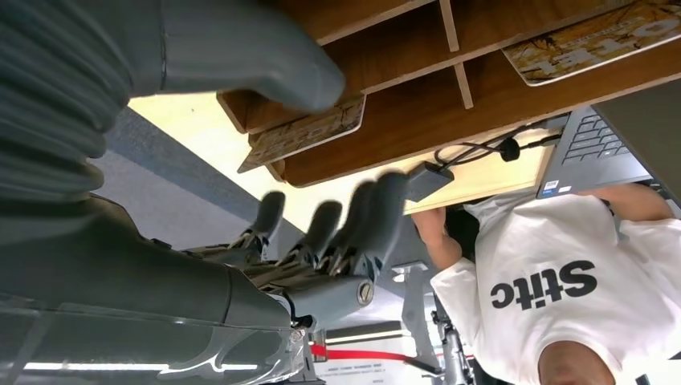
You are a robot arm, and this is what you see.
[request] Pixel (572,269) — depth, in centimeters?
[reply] 76.9 centimeters.
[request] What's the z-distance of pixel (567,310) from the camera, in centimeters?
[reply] 73.8 centimeters.
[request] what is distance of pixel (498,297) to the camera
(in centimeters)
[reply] 84.3 centimeters.
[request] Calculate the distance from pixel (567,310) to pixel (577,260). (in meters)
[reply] 0.117 meters.
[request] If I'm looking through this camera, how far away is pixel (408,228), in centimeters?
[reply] 260.2 centimeters.
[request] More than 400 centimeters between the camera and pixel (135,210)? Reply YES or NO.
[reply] NO.
